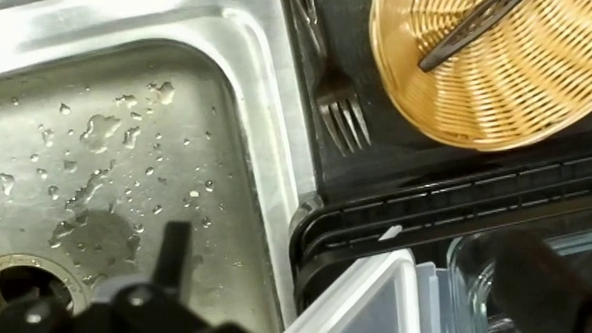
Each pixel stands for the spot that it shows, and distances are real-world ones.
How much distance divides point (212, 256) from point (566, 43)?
332mm

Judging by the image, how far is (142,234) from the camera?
0.51m

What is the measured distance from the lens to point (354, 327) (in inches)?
11.05

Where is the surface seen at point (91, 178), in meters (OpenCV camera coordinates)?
(-0.181, 0.011, 0.489)

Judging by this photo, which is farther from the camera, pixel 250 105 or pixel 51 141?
pixel 51 141

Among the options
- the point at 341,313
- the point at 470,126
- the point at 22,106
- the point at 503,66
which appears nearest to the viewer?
the point at 341,313

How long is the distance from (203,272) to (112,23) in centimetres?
27.2

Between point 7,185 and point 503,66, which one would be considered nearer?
point 503,66

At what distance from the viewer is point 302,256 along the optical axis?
1.117ft

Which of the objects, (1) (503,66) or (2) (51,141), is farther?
(2) (51,141)

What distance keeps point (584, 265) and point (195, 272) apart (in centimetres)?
31.9

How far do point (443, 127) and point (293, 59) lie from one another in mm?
98

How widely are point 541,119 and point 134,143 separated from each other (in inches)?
12.36

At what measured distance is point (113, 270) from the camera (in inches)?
20.43

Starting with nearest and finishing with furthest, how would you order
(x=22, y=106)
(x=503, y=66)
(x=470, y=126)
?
(x=470, y=126) < (x=503, y=66) < (x=22, y=106)

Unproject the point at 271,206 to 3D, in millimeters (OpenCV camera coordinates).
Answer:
(-16, 27, 378)

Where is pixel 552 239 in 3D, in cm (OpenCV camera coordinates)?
(13.4, 3.9, 31.2)

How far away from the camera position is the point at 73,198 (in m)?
0.49

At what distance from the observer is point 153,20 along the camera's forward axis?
1.101 ft

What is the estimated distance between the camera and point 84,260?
0.51 m

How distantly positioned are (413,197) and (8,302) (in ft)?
1.40

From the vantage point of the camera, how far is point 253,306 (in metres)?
0.55

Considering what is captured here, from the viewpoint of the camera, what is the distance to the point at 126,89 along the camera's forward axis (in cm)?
47.0
